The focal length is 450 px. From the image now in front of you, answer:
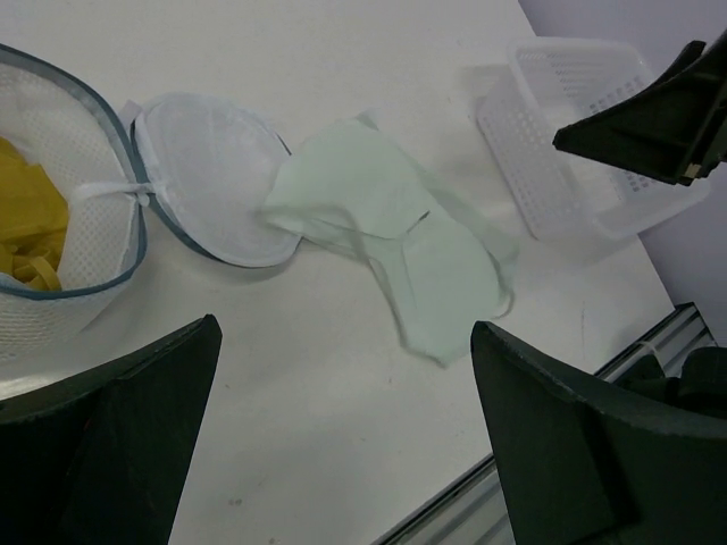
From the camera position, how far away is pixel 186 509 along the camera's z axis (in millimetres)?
308

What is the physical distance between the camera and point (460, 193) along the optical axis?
54.1 centimetres

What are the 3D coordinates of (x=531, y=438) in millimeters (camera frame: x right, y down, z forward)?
(37, 36, 98)

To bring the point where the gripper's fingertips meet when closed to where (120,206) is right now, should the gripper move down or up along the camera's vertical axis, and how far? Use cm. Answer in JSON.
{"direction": "up", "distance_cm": 6.2}

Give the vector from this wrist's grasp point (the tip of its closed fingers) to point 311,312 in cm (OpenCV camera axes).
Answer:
(-3.9, 1.6, 25.0)

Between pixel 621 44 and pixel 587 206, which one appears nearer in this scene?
pixel 587 206

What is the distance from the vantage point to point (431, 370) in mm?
442

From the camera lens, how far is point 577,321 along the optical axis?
0.575m

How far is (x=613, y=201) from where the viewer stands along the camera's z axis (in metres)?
0.708

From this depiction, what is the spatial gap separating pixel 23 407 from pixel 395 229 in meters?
0.408

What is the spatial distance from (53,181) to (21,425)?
0.266 m

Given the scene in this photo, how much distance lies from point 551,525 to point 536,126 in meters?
0.493

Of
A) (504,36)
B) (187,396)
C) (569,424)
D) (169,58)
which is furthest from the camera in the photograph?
(504,36)

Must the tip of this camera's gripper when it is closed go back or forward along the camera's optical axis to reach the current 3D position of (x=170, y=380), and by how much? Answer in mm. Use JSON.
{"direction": "back", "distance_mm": 37}

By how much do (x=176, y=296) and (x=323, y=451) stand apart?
6.79 inches

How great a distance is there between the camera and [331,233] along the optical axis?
0.433 m

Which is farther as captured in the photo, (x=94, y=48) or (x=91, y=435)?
(x=94, y=48)

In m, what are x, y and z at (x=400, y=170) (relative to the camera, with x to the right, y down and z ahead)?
(0.042, -0.113, 0.481)

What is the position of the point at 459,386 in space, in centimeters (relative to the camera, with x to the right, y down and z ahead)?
(10.0, 11.3, 45.3)

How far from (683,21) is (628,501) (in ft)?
2.688

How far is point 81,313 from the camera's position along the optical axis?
23.4cm

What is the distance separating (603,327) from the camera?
599 millimetres

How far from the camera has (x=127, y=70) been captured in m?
0.385

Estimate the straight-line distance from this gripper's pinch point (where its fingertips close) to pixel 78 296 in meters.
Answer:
0.160

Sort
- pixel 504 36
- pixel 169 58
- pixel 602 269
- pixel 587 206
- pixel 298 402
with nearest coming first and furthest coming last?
1. pixel 298 402
2. pixel 169 58
3. pixel 587 206
4. pixel 602 269
5. pixel 504 36

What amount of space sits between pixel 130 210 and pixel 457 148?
405 millimetres

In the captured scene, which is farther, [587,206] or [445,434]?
[587,206]
